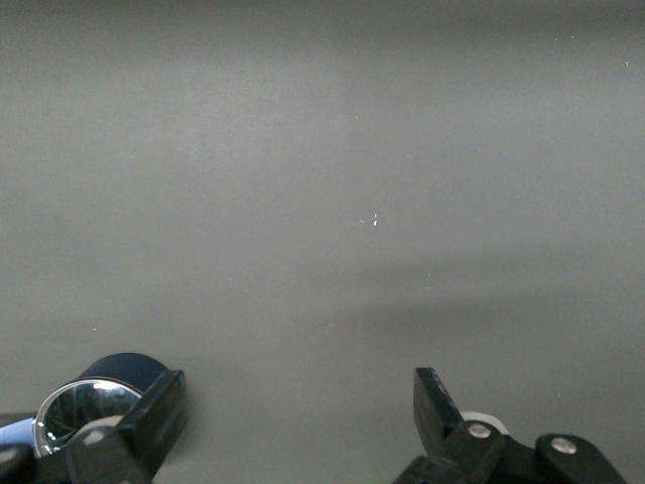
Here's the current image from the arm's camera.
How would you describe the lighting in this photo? Dim and fairly soft
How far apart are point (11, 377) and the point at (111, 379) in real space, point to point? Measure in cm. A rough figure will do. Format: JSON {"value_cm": 20}
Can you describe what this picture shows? A mostly bare grey surface with a few tiny white specks, two black gripper fingers at the bottom, and a dark blue rounded object with a shiny, silvery round end by the left finger.
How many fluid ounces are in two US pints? Two US pints hold 32 US fluid ounces.
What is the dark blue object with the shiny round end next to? It is right next to the black gripper finger on the left.
